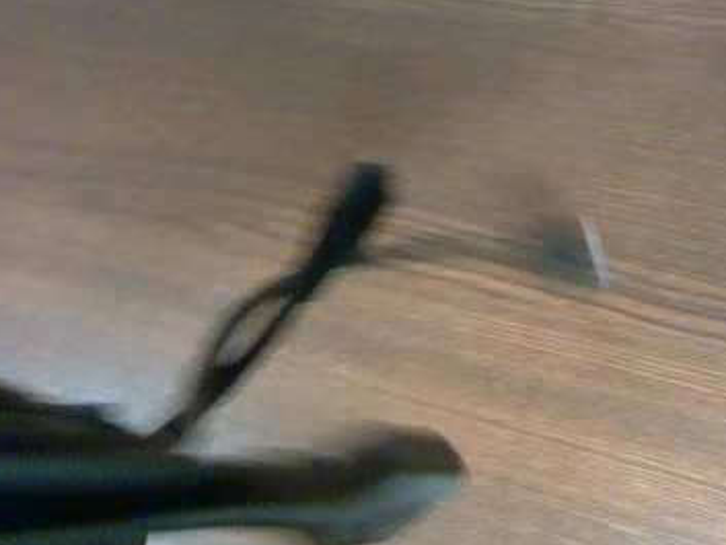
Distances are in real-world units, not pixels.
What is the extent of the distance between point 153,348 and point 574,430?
0.26m

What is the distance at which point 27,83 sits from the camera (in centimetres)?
53.6

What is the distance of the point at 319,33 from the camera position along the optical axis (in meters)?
0.45

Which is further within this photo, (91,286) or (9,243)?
(9,243)

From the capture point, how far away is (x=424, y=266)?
387mm

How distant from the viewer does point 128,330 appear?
45.2cm

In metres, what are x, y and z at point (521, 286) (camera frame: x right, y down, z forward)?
(0.088, 0.008, 0.363)

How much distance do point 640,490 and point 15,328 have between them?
409mm

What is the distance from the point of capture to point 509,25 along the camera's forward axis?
15.80 inches

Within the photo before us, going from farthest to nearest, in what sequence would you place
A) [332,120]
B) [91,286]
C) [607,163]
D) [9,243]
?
1. [9,243]
2. [91,286]
3. [332,120]
4. [607,163]

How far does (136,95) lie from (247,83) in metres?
0.09

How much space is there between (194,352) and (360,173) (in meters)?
0.15

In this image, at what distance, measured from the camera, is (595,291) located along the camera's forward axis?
1.137 ft

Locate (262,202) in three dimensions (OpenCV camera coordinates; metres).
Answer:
(-0.061, -0.044, 0.437)

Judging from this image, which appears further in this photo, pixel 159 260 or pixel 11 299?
pixel 11 299

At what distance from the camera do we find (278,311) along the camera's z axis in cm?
41.5

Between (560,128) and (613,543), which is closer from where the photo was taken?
(613,543)

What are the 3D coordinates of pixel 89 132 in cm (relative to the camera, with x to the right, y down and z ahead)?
(-18.9, -9.8, 50.2)

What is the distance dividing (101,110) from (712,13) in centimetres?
41.1

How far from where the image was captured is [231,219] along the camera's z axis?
44.2 centimetres

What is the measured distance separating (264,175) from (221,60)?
0.10 meters

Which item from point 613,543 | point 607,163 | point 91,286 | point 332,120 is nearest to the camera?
point 613,543

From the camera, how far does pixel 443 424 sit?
14.25 inches
